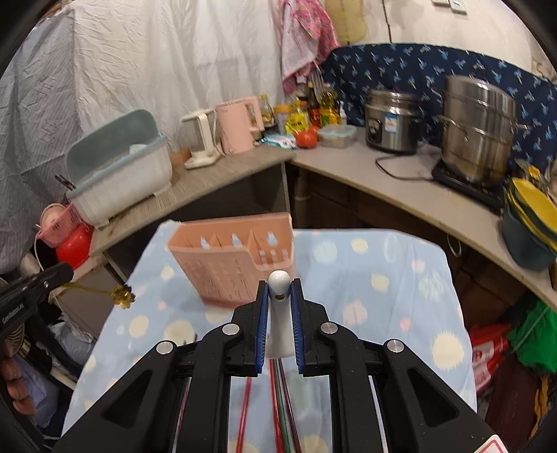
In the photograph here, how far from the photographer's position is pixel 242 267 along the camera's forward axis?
0.293 meters

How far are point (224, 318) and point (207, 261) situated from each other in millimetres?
121

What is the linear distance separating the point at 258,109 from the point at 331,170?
15.90 inches

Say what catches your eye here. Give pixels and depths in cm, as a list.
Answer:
- white ceramic spoon (279,314): 11.7 cm
- thin gold utensil (122,296): 18.6 cm
- pink perforated utensil holder (233,258): 28.2 cm

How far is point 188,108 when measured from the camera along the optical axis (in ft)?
2.585

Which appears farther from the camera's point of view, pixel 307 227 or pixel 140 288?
pixel 307 227

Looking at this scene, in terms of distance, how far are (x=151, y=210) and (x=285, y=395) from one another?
620 mm

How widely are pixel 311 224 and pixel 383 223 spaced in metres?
0.506

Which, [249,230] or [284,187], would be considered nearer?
[249,230]

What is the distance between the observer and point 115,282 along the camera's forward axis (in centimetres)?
60.8

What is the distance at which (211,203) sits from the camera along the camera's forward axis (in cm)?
109.2

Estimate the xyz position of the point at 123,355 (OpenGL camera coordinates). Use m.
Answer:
(-0.303, -0.234, -0.285)

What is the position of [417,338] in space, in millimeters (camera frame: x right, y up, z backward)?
(209, -159, -254)

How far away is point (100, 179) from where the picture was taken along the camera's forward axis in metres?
0.482

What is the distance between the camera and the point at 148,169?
58.3 centimetres

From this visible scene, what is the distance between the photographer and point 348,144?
0.853m

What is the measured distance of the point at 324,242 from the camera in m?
0.435

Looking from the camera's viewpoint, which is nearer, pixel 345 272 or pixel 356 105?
pixel 345 272
